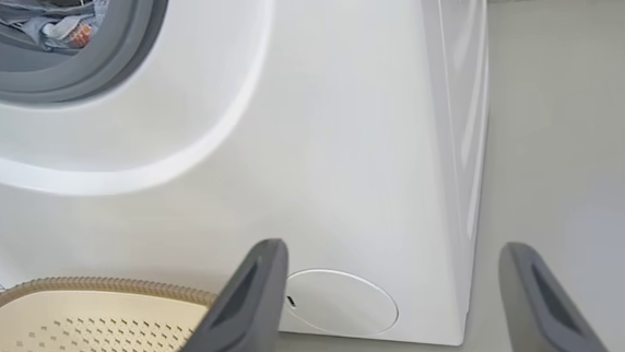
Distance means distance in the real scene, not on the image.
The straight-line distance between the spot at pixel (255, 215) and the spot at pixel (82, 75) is 15.3 cm.
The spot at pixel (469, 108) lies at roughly 46.6 cm from the camera.
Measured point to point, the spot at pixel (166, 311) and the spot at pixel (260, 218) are 13.8 cm apart.
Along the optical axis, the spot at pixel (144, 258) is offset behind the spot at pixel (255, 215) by 8.9 cm.
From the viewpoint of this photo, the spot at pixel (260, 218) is 41.3 cm away.
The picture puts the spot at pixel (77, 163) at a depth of 45.5 cm.
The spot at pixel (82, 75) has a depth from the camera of 38.3 cm.
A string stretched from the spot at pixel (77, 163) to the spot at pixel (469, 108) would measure 33.3 cm.
